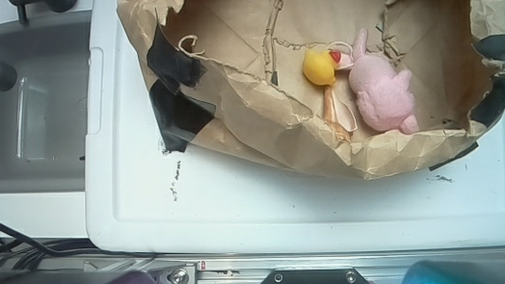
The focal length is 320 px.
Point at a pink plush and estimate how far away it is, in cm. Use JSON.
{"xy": [385, 91], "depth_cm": 24.7}
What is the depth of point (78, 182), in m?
0.291
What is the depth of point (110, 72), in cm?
28.8
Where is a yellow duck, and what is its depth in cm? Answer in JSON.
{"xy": [320, 67], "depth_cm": 25.8}
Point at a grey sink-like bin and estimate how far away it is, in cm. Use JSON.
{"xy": [26, 116], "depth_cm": 30.2}
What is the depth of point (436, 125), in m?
0.277
